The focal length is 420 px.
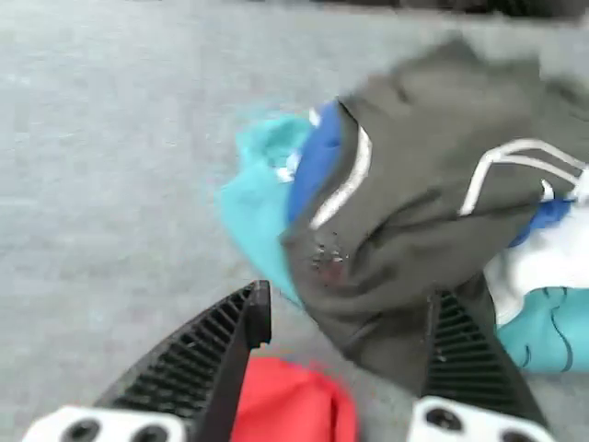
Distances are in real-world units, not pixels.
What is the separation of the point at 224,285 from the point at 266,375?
6.8 centimetres

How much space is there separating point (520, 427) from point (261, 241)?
0.783 ft

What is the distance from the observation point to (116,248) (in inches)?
11.74

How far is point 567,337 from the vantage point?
0.832 feet

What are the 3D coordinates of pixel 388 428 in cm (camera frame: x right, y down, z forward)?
(6.3, 12.9, 25.7)

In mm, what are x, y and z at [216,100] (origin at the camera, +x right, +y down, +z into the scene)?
(-57, -98, 354)

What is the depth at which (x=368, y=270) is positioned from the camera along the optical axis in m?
0.227

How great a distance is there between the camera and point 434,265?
22.3 cm

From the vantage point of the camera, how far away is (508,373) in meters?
0.086

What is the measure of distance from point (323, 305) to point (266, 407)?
0.066 metres

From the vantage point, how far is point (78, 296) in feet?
0.928

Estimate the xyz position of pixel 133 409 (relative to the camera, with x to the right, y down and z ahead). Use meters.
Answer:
(-0.029, 0.036, 0.080)

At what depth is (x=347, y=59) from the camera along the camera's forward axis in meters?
0.376

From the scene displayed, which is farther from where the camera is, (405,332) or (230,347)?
(405,332)

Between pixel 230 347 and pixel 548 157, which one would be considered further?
pixel 548 157

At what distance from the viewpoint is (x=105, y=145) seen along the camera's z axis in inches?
13.13

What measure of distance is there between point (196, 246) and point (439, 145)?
0.174m

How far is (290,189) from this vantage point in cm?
30.7

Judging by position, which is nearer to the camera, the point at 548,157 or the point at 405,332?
the point at 548,157

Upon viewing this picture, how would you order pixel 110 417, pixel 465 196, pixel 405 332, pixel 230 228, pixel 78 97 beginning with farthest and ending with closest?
pixel 78 97 → pixel 230 228 → pixel 405 332 → pixel 465 196 → pixel 110 417

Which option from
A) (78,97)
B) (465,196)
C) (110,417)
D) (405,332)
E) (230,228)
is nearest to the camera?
(110,417)

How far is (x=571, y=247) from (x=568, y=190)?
48mm

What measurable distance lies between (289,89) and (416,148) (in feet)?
0.539
